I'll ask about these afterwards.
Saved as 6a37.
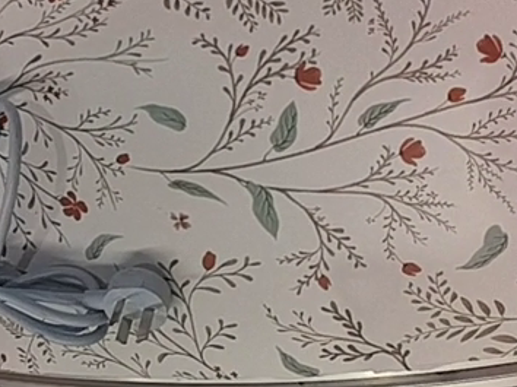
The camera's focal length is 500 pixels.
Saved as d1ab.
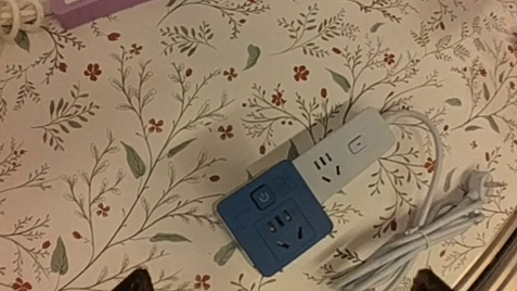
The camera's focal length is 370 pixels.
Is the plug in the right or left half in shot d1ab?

right

